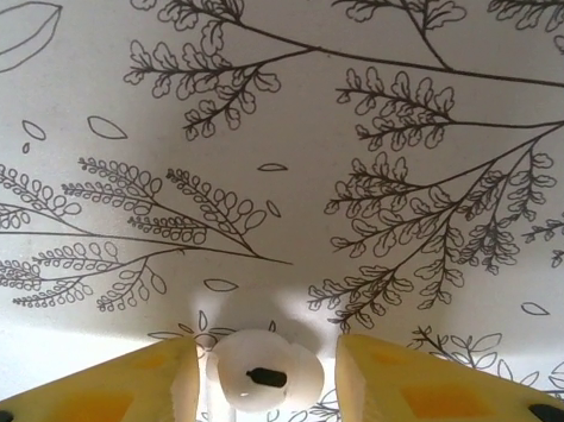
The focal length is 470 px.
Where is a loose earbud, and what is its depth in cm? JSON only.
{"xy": [264, 369], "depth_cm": 8.8}
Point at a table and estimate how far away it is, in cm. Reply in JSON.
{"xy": [353, 74], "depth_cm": 7.3}
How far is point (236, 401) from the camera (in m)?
0.089
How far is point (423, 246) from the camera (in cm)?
8.5
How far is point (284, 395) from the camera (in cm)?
8.9
